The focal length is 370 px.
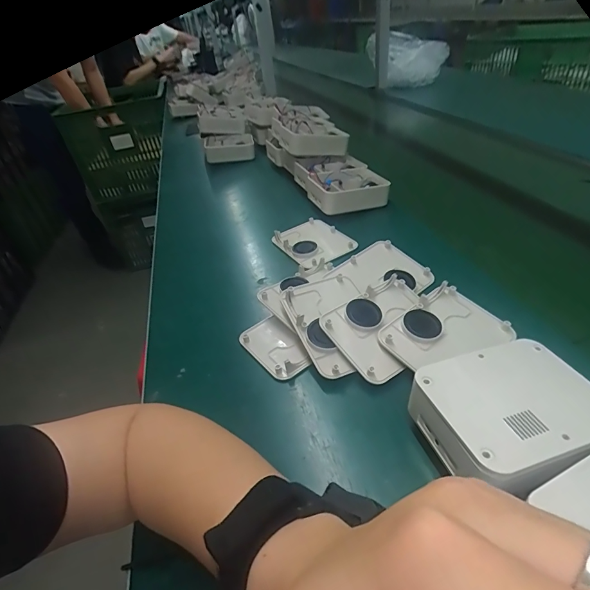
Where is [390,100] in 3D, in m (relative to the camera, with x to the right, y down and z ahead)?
(0.337, -0.687, 1.319)

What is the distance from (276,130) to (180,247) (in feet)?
1.155

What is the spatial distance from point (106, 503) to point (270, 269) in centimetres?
38.1

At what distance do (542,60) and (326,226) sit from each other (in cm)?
170.6

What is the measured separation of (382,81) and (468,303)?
4.371 feet

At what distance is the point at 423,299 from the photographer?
0.411 m

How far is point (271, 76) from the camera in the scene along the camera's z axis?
1.362 metres

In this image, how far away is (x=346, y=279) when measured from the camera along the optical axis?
47.1 centimetres

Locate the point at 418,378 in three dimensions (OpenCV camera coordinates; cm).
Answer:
(10.0, 6.8, 30.3)

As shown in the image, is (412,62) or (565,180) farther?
(412,62)

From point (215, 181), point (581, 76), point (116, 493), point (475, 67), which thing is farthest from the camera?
point (475, 67)

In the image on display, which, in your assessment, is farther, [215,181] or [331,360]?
[215,181]

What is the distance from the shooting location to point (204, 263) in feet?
2.065

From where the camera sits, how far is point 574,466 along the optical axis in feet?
0.784

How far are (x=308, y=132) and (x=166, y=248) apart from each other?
36.2cm

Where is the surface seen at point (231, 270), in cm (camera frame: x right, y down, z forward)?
(-10.1, -3.9, 58.7)

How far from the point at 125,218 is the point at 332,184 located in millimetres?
1578

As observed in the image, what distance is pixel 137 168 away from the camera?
1.812 meters

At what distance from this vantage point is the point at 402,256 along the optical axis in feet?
1.663

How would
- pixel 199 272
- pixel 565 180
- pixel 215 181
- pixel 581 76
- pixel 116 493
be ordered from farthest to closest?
pixel 581 76
pixel 215 181
pixel 565 180
pixel 199 272
pixel 116 493

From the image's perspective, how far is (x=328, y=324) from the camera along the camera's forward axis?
0.397 m

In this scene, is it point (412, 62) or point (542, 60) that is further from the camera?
point (542, 60)

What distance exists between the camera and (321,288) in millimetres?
454
